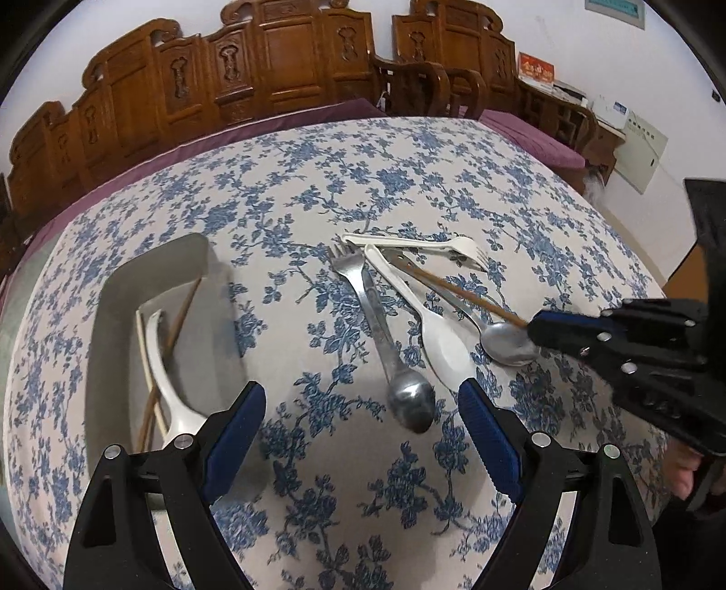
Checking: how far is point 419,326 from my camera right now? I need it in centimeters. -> About 21.6 centimeters.
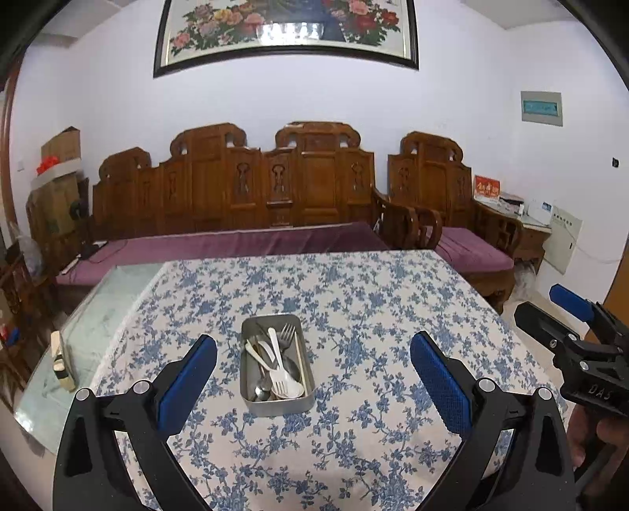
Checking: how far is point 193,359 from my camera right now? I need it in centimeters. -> About 9.0 centimeters.
